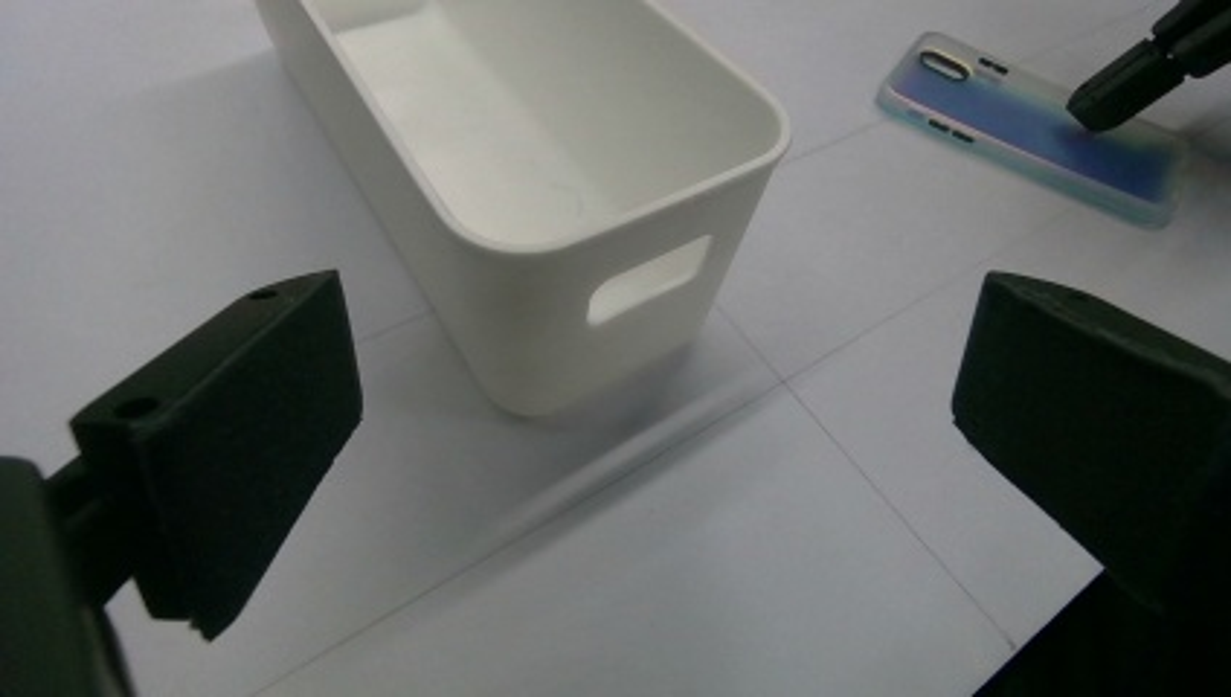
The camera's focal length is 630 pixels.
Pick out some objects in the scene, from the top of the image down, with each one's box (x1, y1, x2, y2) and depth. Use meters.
white plastic bin: [255, 0, 790, 415]; 0.278 m
blue phone case: [877, 32, 1187, 227]; 0.345 m

